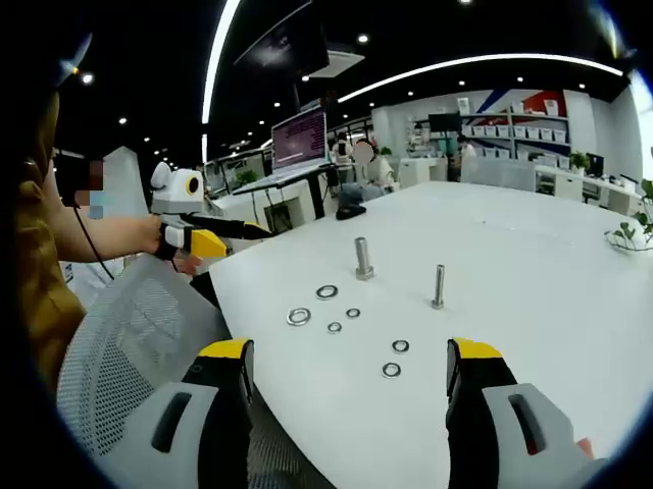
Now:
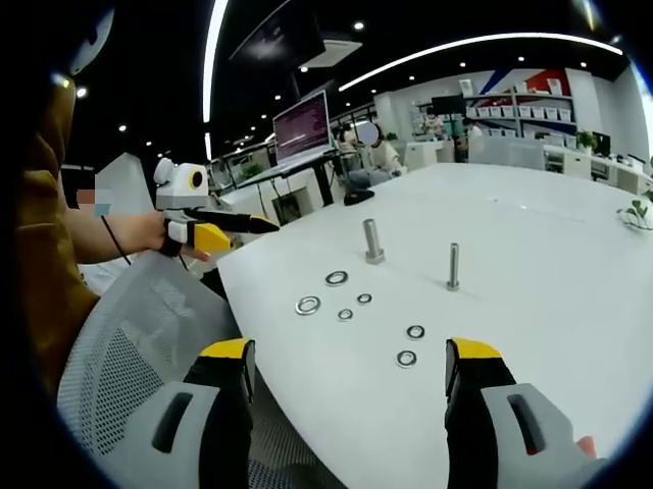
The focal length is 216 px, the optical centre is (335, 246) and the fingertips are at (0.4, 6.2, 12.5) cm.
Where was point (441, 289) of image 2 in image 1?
[426, 307]
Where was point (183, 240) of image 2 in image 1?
[179, 246]
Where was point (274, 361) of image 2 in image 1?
[266, 369]
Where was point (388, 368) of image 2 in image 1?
[373, 380]
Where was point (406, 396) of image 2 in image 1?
[391, 406]
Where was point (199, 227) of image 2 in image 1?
[196, 233]
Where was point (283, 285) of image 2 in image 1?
[274, 296]
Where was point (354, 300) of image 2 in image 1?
[343, 313]
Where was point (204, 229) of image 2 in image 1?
[201, 235]
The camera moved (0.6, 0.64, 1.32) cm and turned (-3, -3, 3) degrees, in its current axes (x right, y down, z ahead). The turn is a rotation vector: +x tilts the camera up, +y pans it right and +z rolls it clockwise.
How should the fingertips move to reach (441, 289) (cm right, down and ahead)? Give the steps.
In image 1: (426, 307)
Lens distortion: small
Corrected for the turn = (426, 307) rotated by (3, 3, -3) degrees = (441, 291)
Parallax in y = 291 - 289 = 2 px, too small to triangulate
Depth by eye ≈ 23.9 cm
Right of the camera ≈ 13.0 cm
Down from the camera ≈ 5.3 cm
From the fingertips = (right, down, depth) - fingertips = (13.0, 5.3, 23.9) - (0.4, 6.2, 12.5) = (12.6, -0.9, 11.4) cm
Between the fingers? no
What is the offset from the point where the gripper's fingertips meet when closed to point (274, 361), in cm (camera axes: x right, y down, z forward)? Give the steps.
In image 1: (266, 369)
Lens distortion: too large to triangulate
Depth by eye ≈ 20.2 cm
Right of the camera ≈ -6.5 cm
Down from the camera ≈ 12.3 cm
From the fingertips = (right, down, depth) - fingertips = (-6.5, 12.3, 20.2) - (0.4, 6.2, 12.5) = (-6.9, 6.1, 7.7) cm
Between the fingers? no
